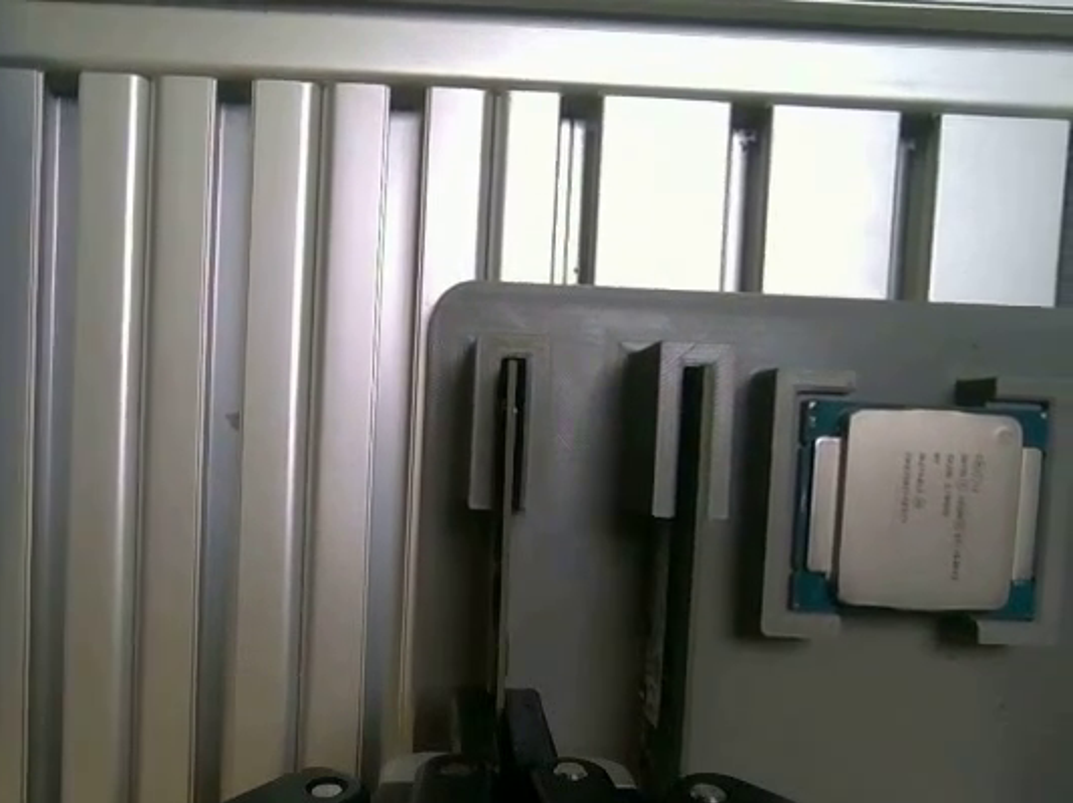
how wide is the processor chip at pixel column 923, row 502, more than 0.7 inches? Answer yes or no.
yes

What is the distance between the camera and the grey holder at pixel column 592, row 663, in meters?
The grey holder at pixel column 592, row 663 sits 0.182 meters from the camera.

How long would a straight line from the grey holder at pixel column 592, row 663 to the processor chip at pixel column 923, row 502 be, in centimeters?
Going straight from the grey holder at pixel column 592, row 663 to the processor chip at pixel column 923, row 502 covers 7.8 centimeters.

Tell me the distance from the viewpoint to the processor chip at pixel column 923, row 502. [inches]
Seen from the camera, the processor chip at pixel column 923, row 502 lies at a depth of 6.5 inches.

